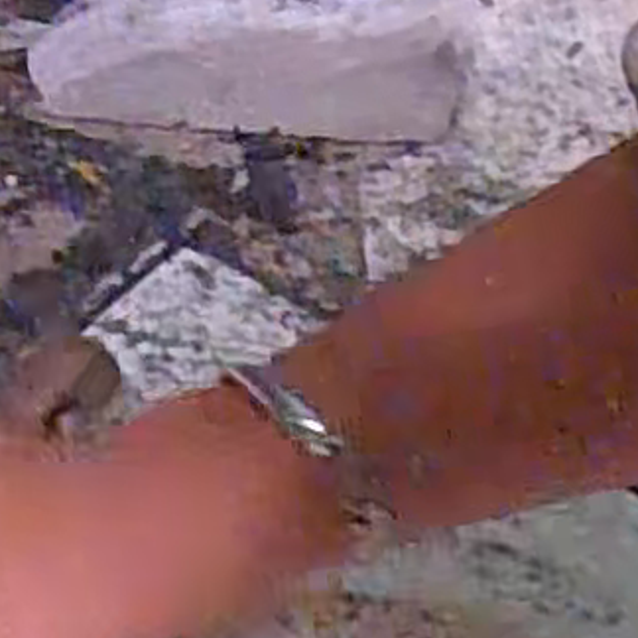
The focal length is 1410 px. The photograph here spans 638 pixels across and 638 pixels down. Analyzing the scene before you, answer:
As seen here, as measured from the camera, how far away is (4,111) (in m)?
0.549

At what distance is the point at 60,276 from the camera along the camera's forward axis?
1.615 ft

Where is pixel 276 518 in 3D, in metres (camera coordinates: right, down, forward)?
(-0.010, 0.047, 0.336)

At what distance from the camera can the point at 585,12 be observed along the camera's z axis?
675 millimetres

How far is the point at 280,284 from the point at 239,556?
19.0cm

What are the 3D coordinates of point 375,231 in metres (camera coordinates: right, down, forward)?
(0.021, -0.034, 0.542)

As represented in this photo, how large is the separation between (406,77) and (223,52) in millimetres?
74

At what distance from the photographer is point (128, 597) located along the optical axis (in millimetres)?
330

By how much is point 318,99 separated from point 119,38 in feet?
0.269

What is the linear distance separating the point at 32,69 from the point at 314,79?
117 millimetres

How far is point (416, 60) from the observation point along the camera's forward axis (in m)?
0.550

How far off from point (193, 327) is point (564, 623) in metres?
0.153

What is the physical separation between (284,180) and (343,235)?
0.035m

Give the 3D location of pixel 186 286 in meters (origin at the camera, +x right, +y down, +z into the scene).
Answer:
(-0.047, -0.012, 0.501)

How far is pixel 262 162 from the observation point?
556 millimetres

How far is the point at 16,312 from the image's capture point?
1.556 ft

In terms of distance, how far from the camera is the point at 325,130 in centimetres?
56.9

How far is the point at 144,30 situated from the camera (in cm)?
52.8
